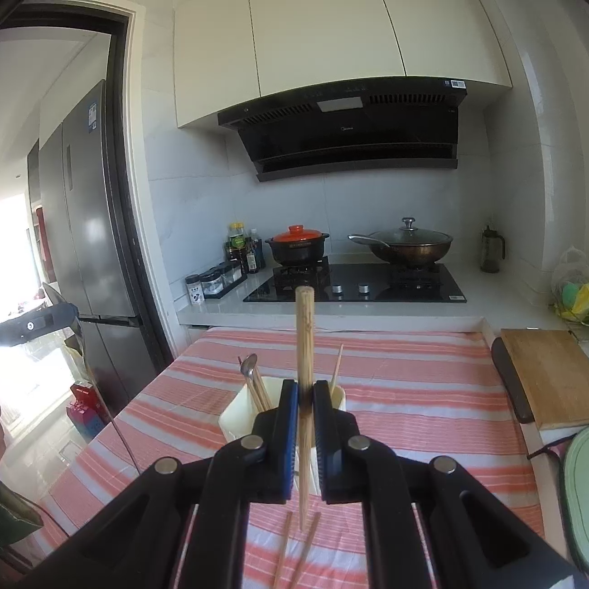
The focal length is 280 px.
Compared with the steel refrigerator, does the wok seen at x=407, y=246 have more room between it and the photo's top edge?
no
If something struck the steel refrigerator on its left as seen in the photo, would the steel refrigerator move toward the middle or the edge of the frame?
the middle
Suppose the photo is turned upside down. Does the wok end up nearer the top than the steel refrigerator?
no
